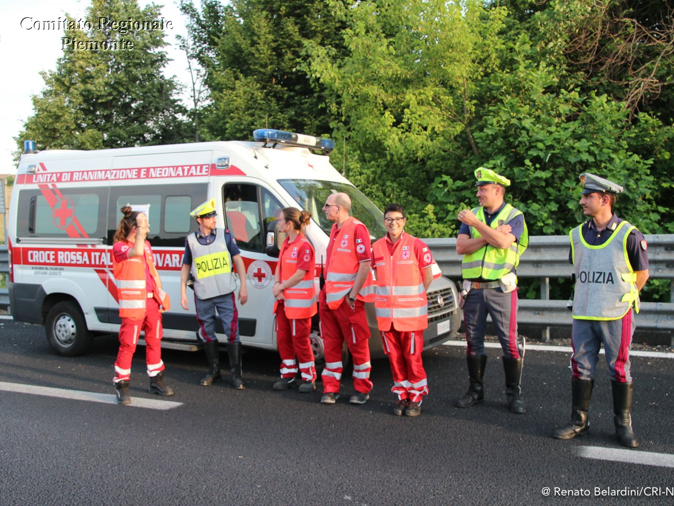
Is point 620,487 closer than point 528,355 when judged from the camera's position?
Yes

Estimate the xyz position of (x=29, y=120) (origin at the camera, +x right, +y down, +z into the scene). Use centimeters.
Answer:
(-1361, -587, 2969)

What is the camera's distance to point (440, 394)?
6.08 m

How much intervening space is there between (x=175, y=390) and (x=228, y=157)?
8.06 feet

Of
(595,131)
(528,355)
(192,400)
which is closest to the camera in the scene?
(192,400)

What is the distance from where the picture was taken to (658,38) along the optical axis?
35.7 ft

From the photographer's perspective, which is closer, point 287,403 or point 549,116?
point 287,403

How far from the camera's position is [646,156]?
1015cm

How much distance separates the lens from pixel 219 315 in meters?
6.69

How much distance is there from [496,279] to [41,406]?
416 centimetres

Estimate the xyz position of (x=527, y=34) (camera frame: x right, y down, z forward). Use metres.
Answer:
(3.31, -3.80, 11.72)

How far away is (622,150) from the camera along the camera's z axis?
368 inches

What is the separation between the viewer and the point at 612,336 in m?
4.74

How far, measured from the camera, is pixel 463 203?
32.6 feet

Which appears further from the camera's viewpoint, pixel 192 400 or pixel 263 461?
pixel 192 400

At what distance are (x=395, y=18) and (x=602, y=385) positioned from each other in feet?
22.8

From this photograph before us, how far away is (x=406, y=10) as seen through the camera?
10.7 m

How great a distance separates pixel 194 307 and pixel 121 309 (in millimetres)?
1229

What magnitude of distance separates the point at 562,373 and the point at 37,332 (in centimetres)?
723

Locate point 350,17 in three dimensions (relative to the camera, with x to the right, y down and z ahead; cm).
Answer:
(24, -400, 1142)

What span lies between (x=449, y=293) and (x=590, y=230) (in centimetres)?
227

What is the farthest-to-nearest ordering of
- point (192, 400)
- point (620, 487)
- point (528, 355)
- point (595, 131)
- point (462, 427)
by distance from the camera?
point (595, 131) > point (528, 355) > point (192, 400) > point (462, 427) > point (620, 487)

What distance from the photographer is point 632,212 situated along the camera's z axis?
9177 mm
